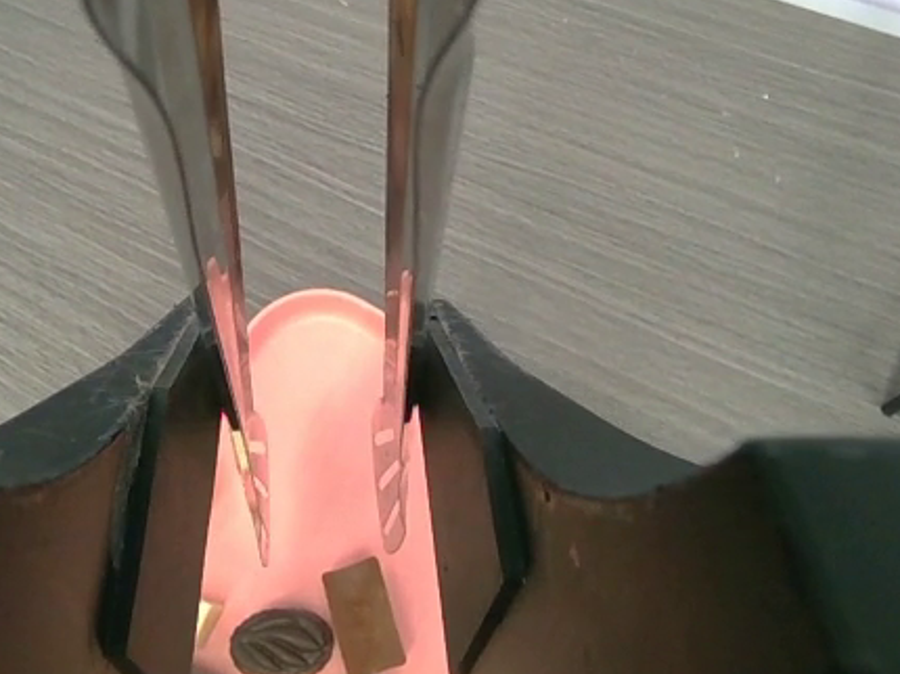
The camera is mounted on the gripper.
Query: In this image, is the brown rectangular chocolate at 354,589 less than 10 cm from the tips of the fingers?
Result: no
